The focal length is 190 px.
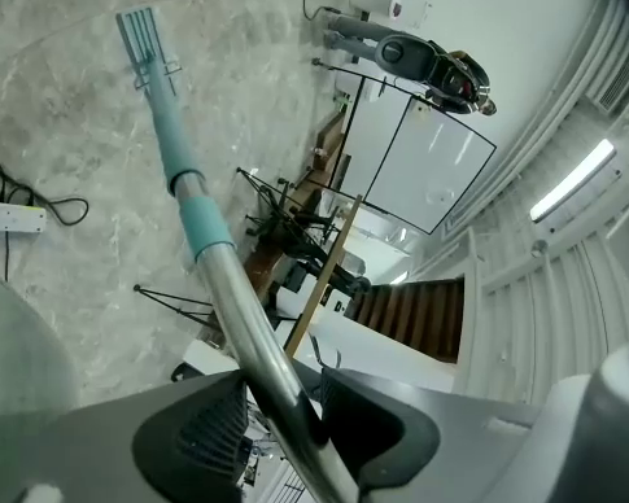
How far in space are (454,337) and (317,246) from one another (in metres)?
2.33

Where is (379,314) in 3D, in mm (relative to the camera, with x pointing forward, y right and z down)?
(3352, 1185, 1103)

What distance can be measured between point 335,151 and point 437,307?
2775mm

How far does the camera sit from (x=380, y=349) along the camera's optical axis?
1.90 metres

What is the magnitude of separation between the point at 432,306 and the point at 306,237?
245.0cm

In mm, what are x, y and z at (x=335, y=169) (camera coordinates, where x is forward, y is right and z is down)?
(2174, 243, -929)

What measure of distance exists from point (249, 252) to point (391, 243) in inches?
131.91

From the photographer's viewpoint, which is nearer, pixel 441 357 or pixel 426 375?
pixel 426 375

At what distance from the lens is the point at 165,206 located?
2.263 ft

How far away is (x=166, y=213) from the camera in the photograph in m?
0.71

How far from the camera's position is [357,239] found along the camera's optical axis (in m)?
4.58

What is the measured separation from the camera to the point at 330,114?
2.47 m

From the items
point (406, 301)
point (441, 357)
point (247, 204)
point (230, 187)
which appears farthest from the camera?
point (406, 301)

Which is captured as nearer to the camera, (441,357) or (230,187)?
(230,187)

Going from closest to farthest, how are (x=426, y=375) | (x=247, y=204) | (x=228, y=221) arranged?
(x=228, y=221), (x=247, y=204), (x=426, y=375)

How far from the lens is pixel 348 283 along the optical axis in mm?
1593

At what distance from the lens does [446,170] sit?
175.0 cm

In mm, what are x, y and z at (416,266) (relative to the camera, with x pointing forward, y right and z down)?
(4231, 2313, 292)

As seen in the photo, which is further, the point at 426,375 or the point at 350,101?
the point at 350,101

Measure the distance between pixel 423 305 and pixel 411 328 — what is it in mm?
436

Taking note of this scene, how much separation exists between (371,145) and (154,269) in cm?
353.1

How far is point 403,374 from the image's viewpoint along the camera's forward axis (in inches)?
74.16

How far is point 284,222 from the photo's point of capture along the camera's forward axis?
1.78m
